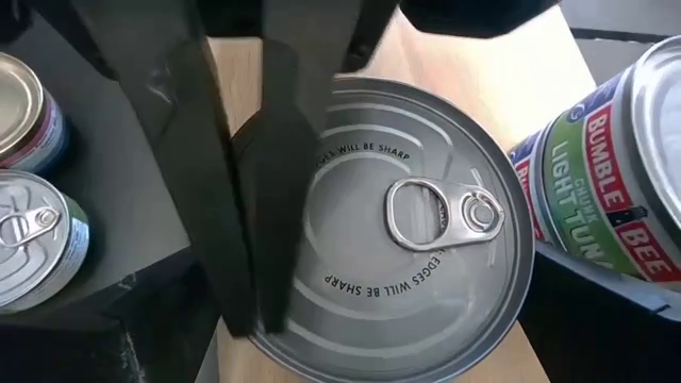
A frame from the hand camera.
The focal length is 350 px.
(1) Suppose a camera move to centre the tilted Bumble Bee tin near (611, 182) is too large. Which side of centre will the tilted Bumble Bee tin near (611, 182) end up on, left or right?
a. left
b. right
Solution: a
(2) Is the left half of the image free of the part of the tilted Bumble Bee tin near (611, 182)?
a. no
b. yes
Solution: b
